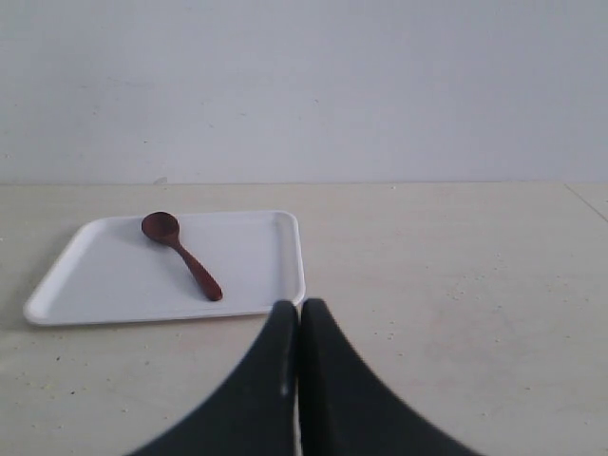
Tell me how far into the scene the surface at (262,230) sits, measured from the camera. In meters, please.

0.573 meters

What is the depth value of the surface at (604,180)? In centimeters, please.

69.3 centimeters

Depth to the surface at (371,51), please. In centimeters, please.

60.7 centimeters

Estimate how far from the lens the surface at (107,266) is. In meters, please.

0.509 meters

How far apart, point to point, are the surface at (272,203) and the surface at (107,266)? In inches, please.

8.8 inches

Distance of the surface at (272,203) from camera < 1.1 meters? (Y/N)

Y

